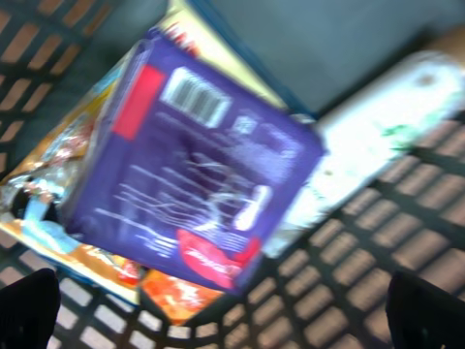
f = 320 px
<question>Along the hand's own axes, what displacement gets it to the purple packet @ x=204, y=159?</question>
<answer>1 cm to the left, 0 cm up and 9 cm forward</answer>
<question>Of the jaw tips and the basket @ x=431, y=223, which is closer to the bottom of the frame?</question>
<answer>the jaw tips</answer>
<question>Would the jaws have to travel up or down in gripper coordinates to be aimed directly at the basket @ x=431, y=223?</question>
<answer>down</answer>
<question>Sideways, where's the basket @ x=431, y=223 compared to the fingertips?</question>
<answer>13 cm to the right</answer>
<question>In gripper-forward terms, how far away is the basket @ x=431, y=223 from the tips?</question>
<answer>9 cm</answer>
